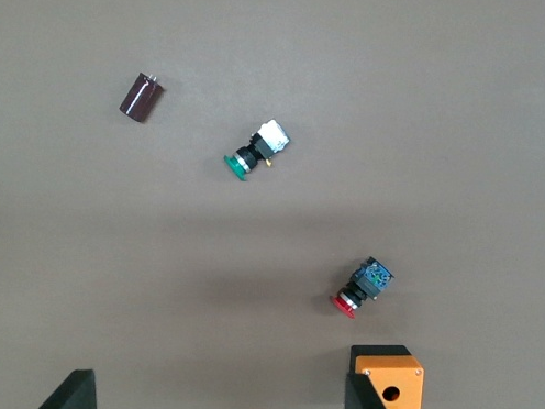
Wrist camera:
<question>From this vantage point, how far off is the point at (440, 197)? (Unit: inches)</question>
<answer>21.9in</answer>
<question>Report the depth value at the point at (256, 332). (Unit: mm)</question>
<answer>569mm</answer>
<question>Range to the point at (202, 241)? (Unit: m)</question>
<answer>0.549m</answer>
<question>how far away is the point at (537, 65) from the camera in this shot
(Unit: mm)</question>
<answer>539mm</answer>
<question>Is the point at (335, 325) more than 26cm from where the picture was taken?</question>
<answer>yes</answer>
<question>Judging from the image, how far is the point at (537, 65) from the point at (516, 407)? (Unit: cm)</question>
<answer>46.1cm</answer>
